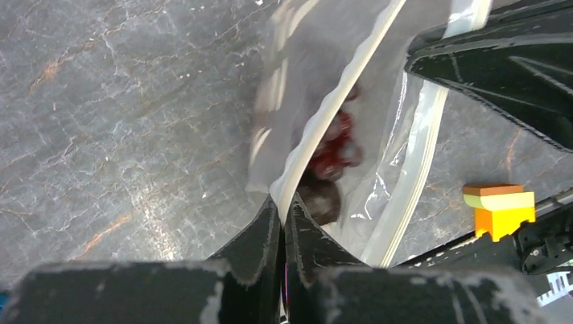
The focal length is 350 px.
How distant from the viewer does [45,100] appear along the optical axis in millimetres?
347

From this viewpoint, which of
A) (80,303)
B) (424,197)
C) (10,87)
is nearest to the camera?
(80,303)

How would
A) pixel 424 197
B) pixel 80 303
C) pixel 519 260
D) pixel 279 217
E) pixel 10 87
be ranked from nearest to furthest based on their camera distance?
pixel 80 303
pixel 279 217
pixel 10 87
pixel 424 197
pixel 519 260

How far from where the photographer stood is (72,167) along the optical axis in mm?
353

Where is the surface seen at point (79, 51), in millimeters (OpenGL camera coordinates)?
(-213, 113, -353)

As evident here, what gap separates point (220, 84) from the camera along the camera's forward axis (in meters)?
0.384

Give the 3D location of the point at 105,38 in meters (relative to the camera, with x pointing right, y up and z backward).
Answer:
(-0.188, 0.129, -0.358)

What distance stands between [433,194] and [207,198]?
28.0cm

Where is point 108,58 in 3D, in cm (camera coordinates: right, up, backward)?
(-18.6, 10.8, -35.9)

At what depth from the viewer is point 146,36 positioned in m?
0.367

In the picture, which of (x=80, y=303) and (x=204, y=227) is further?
(x=204, y=227)

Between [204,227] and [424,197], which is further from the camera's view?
[424,197]

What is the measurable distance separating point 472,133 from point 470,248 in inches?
5.94

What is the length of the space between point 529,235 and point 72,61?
593 millimetres

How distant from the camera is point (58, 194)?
0.350 meters

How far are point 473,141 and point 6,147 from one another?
0.535 meters

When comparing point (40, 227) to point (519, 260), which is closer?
point (40, 227)

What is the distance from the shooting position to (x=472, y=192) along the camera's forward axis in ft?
1.430

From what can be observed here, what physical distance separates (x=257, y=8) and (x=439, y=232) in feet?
1.162

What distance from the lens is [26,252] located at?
0.345 metres

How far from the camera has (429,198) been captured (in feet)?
1.446

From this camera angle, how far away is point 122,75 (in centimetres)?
36.2

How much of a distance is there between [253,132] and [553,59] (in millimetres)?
302
